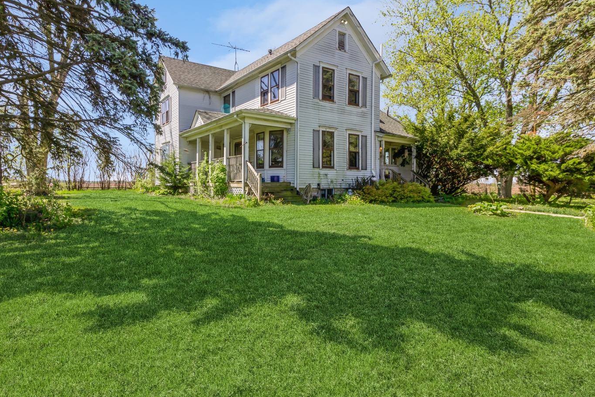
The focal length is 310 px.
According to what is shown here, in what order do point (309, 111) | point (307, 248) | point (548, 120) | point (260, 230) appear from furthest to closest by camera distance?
1. point (309, 111)
2. point (548, 120)
3. point (260, 230)
4. point (307, 248)

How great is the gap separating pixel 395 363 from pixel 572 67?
32.2ft

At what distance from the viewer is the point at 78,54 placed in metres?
5.59

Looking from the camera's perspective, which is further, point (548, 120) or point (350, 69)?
point (350, 69)

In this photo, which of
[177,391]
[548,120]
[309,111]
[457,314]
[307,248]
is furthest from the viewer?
[309,111]

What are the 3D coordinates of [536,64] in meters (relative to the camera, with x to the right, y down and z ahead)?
(6.96, -3.96, 9.30)

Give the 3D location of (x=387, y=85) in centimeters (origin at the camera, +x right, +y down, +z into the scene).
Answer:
(643, -825, 2230)

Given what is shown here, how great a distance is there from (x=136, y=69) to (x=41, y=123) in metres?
2.81

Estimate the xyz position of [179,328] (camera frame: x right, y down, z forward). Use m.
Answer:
(-1.14, 1.24, 2.89)

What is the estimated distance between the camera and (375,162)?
16756mm

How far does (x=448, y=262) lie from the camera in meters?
5.20

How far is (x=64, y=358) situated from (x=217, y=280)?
6.16 ft

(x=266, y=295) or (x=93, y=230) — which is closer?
(x=266, y=295)

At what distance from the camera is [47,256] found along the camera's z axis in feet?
15.8

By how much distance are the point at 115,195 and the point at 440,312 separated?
15.6 m

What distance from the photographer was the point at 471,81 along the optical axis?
19548mm

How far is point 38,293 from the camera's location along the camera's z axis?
350 centimetres

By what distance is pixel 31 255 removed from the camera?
487cm

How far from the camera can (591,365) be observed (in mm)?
2741

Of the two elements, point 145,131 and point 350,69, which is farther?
point 350,69

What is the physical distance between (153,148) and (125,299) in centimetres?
446

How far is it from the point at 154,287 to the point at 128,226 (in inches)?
161

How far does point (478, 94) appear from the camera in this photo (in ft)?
65.3
